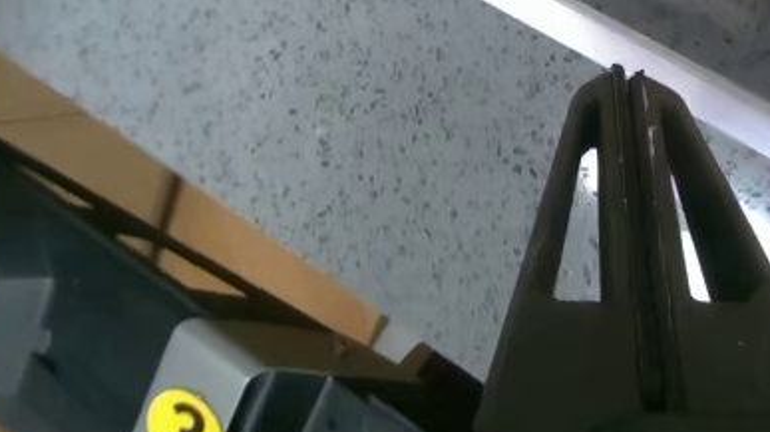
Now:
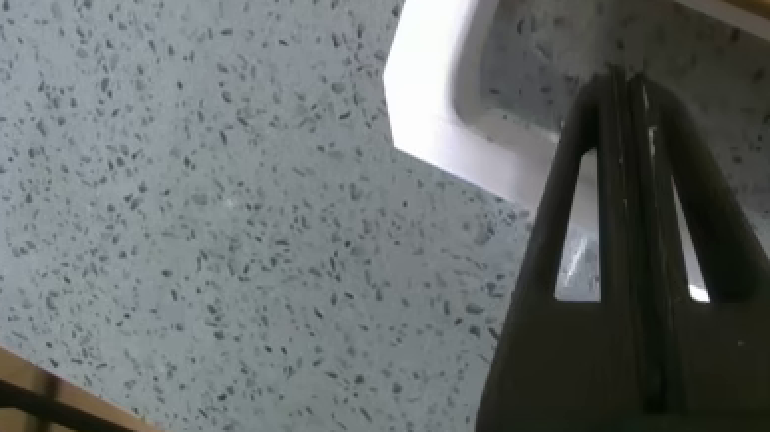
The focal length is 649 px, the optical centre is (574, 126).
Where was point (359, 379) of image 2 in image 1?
[426, 204]
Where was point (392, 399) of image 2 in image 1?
[449, 222]
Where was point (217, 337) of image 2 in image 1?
[324, 165]
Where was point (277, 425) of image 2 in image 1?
[360, 238]
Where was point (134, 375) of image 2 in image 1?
[259, 192]
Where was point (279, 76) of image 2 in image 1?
out of view
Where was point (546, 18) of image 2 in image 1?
out of view
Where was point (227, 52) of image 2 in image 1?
out of view
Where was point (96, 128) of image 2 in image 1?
out of view
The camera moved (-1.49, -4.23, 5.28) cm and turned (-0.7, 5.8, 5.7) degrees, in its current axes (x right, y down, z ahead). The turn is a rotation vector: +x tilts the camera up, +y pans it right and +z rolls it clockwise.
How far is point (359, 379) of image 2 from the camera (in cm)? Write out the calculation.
Match in image 1: (426, 204)
Lens distortion: small
With the camera's turn undone = (426, 204) rotated by (0.7, -5.8, -5.7) degrees = (364, 216)
Shift in y = 216 − 379 = -163 px
Pixels from centre = 216 − 126 = 90 px
Depth = (focal length × move down − pixels from centre × move ahead) / shift = (649 × (-4.23) − 90 × 5.28) / (-163) = (-2745.27 − 475.2) / (-163) = -3220.47 / (-163) = 19.8 cm
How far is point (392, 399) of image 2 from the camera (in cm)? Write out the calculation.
Match in image 1: (449, 222)
Lens distortion: small
With the camera's turn undone = (449, 222) rotated by (0.7, -5.8, -5.7) degrees = (390, 232)
Shift in y = 232 − 399 = -167 px
Pixels from centre = 232 − 126 = 106 px
Depth = (focal length × move down − pixels from centre × move ahead) / shift = (649 × (-4.23) − 106 × 5.28) / (-167) = (-2745.27 − 559.68) / (-167) = -3304.95 / (-167) = 19.8 cm
